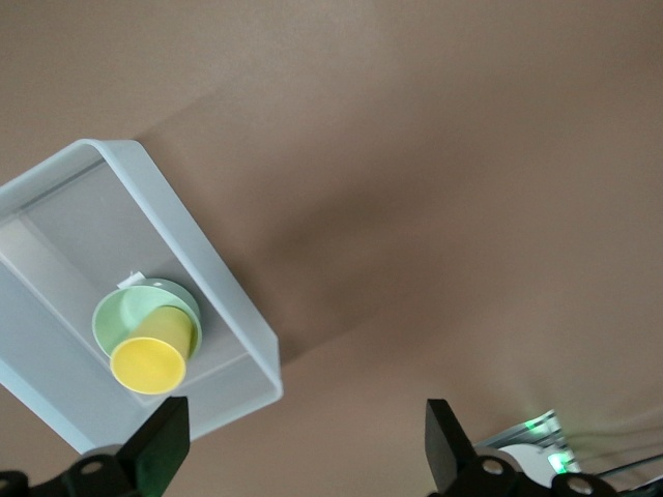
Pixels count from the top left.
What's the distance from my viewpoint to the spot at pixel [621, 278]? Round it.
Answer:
I'd say 54 centimetres.
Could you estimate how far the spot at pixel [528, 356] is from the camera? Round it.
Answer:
It's 58 centimetres away.
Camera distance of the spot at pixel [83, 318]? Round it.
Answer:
I'd say 50 centimetres.
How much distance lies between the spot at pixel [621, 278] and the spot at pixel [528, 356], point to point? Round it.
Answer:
Somewhere around 16 centimetres.
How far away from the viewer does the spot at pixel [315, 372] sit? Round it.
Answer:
The spot at pixel [315, 372] sits about 56 centimetres away.
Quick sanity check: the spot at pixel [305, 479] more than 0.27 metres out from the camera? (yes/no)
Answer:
yes
